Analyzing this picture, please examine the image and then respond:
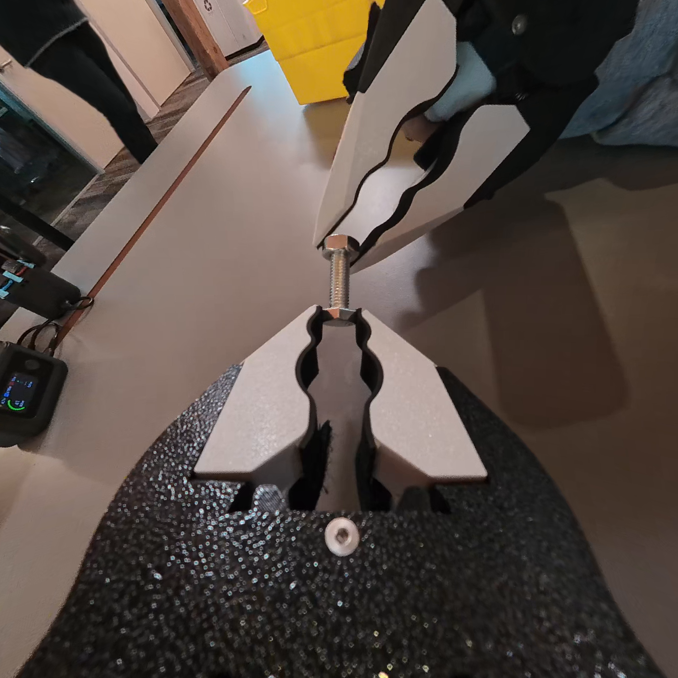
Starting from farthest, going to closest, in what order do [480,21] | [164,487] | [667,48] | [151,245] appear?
[151,245] > [667,48] > [480,21] > [164,487]

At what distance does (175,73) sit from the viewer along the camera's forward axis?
378.2 cm

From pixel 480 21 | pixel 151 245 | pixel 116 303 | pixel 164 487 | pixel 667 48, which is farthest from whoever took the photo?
pixel 151 245

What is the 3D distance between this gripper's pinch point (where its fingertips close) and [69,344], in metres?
0.328

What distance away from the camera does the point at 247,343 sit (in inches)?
8.38

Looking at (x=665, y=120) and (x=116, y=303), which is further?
(x=116, y=303)

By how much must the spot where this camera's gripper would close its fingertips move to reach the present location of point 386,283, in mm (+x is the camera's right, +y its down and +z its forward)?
(32, -22, 41)

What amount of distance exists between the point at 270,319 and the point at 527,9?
198mm

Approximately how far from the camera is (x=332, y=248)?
136mm

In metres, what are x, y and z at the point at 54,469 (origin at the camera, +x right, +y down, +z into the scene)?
(-0.221, 0.102, 0.221)

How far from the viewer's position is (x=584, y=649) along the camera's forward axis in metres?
0.039

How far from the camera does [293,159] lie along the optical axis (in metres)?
0.325

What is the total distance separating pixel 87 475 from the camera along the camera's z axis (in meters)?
0.206

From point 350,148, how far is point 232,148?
1.224ft

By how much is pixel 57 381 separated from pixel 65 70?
2.048 meters

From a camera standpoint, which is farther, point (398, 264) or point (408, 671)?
point (398, 264)

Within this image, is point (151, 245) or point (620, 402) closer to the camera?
point (620, 402)

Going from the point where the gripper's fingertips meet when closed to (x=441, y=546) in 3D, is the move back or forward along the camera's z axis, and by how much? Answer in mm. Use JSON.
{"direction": "back", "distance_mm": 104}

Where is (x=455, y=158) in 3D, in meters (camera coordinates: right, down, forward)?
(0.053, -0.082, 0.129)

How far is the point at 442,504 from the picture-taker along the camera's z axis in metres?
0.060

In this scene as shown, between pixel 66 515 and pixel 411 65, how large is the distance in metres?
0.327

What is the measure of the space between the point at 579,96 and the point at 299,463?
0.617 ft

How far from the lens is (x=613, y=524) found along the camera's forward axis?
0.103m

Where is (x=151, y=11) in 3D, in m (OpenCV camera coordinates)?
(-2.284, -3.981, 3.461)

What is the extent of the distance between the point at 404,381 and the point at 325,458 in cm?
8.5

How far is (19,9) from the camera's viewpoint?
1210 millimetres

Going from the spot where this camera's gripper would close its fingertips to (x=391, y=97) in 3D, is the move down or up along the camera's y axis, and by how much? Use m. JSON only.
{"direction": "up", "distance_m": 0.085}
